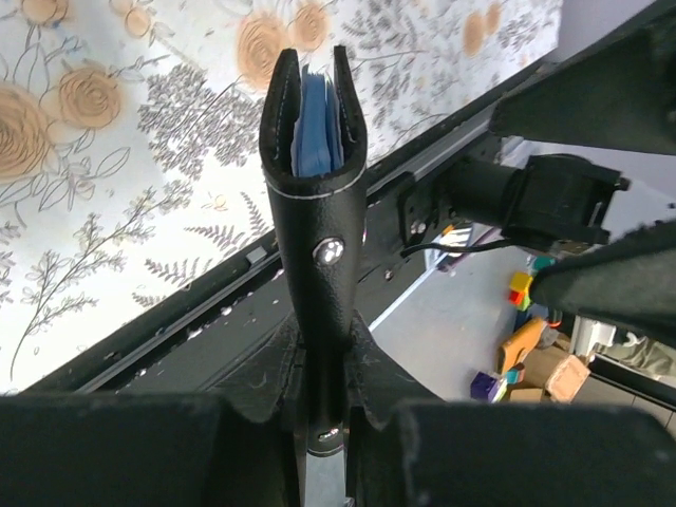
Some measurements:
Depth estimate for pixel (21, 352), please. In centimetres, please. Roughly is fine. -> 21 centimetres
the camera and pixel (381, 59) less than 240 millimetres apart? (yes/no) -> no
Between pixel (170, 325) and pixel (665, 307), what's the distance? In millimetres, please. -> 249 millimetres
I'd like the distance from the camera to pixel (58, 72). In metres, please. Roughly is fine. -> 0.19 metres
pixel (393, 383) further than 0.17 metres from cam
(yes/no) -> no
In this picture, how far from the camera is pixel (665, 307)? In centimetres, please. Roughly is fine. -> 11 centimetres
